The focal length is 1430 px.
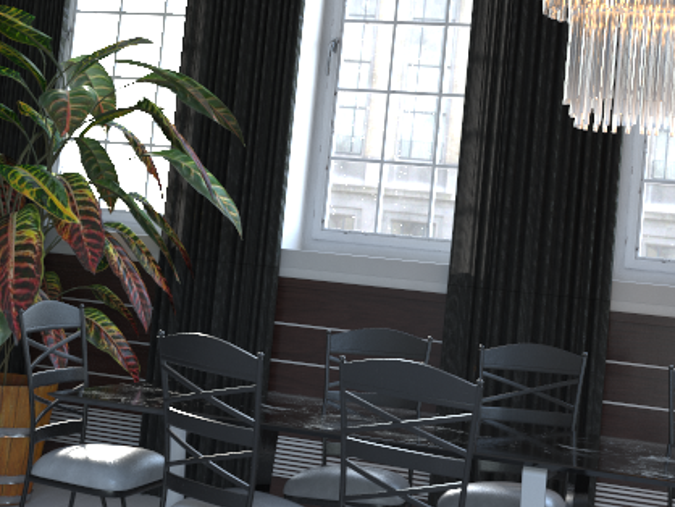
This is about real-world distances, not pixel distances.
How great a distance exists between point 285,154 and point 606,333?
1.69 meters

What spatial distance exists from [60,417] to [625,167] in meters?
3.00

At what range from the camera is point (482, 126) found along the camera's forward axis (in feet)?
21.0

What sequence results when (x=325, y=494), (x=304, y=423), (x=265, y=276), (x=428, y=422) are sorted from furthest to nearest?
(x=265, y=276), (x=325, y=494), (x=304, y=423), (x=428, y=422)

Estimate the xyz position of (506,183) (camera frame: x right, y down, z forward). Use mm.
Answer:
(747, -312, 6319)

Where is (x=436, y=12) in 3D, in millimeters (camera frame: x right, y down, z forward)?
(486, -1179, 6914)

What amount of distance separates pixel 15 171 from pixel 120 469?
158cm

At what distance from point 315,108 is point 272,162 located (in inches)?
20.6

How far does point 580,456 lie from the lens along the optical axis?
425 centimetres

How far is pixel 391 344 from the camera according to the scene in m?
5.37

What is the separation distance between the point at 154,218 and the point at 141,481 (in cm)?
199

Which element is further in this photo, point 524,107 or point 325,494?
point 524,107

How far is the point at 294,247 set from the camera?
277 inches

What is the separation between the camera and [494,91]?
635 centimetres

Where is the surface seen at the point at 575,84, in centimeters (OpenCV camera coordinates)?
(73, -52, 437)

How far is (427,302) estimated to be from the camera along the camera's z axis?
6.51m

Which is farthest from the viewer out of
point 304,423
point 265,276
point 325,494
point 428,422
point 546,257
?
point 265,276

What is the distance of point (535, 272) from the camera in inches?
247

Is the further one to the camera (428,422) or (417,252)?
(417,252)

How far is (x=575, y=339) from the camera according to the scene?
6.21m

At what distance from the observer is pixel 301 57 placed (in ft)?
22.6

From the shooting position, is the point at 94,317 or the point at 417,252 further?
the point at 417,252

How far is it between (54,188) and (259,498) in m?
1.98
